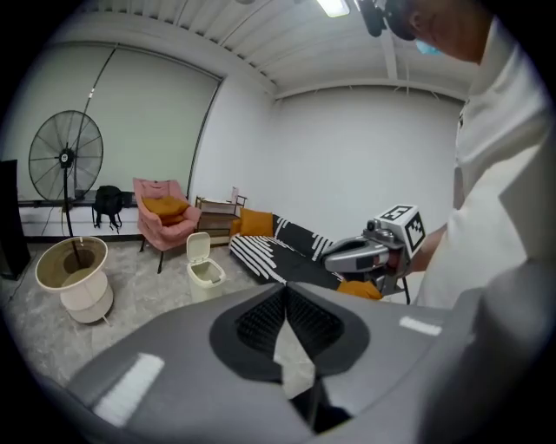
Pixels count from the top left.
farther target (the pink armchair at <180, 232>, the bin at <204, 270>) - the pink armchair
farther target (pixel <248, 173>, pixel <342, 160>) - pixel <248, 173>
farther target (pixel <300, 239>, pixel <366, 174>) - pixel <300, 239>
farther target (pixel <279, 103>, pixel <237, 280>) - pixel <279, 103>
